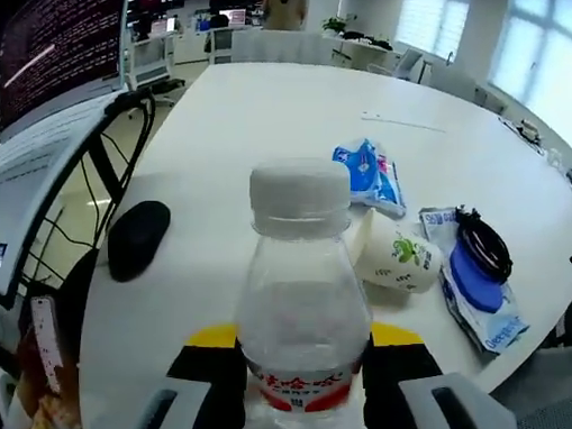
Which of these two is further from the camera: the blue-and-white pouch at (480, 291), the white table at (275, 110)?
Answer: the white table
Length of the straight line joining the black mouse at (137, 237) and the white table at (275, 110)?
Answer: about 39.7 centimeters
Can you tell how far the tipped paper cup at (393, 257) is from the camera?
Answer: about 18.4 centimeters
Measure the straight-line distance from the tipped paper cup at (393, 257) to the point at (364, 171).
Answer: about 17.4 centimeters
So how far away from us is the blue tissue pack at (365, 170) in this picture?
Answer: about 32.5 centimeters
What's the camera's distance to the black mouse at (137, 237)?
Answer: about 21.7 centimeters
